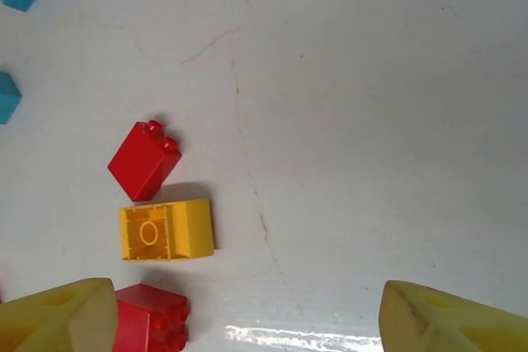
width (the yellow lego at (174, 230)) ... 3.1 cm
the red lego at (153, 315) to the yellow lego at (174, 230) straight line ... 4.6 cm
